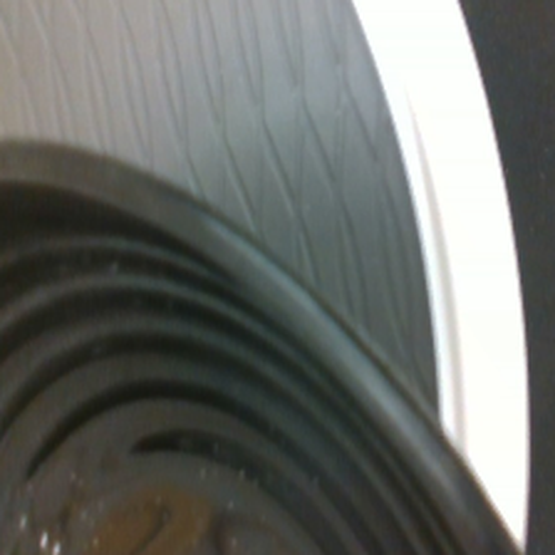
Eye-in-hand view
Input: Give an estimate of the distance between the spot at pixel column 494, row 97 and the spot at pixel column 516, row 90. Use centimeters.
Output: 1.0
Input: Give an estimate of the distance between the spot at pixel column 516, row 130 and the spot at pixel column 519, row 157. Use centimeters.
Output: 0.9
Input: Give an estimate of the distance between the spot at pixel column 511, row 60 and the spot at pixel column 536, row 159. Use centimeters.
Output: 3.4
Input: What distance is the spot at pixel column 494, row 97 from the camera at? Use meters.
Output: 0.296
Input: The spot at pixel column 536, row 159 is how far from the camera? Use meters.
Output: 0.294
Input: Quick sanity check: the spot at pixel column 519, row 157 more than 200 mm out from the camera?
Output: Yep
